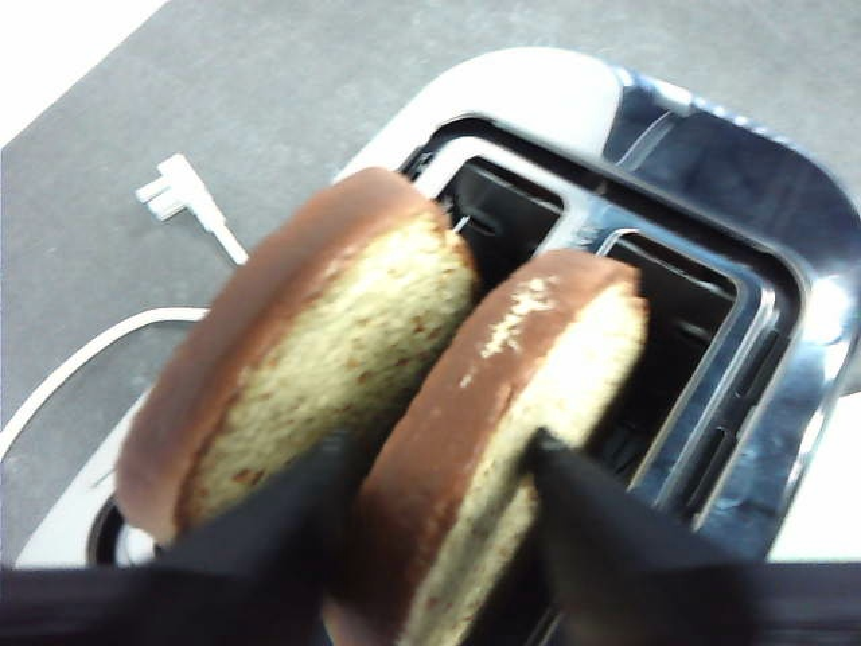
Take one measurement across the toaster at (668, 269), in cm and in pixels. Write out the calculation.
Real size ≈ 15.3 cm
Edges: (467, 62), (821, 428)
Size in the image = √((821 − 467)² + (428 − 62)²) = 509 px
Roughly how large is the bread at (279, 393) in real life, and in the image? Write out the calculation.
Real size ≈ 9.7 cm
Edges: (166, 543), (427, 200)
Size in the image = √((427 − 166)² + (543 − 200)²) = 431 px
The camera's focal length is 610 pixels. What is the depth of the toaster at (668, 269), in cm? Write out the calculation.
Depth = focal length × real size ÷ size in the image = 610 × 15.3 ÷ 509 = 18.3 cm
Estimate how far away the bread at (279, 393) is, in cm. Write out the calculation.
Depth = focal length × real size ÷ size in the image = 610 × 9.7 ÷ 431 = 13.7 cm
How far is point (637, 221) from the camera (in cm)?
17.7
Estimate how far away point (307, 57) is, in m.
0.468
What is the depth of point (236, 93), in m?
0.460
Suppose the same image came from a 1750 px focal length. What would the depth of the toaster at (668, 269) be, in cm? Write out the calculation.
Depth = focal length × real size ÷ size in the image = 1750 × 15.3 ÷ 509 = 52.6 cm
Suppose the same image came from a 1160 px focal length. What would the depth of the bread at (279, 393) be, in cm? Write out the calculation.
Depth = focal length × real size ÷ size in the image = 1160 × 9.7 ÷ 431 = 26.1 cm
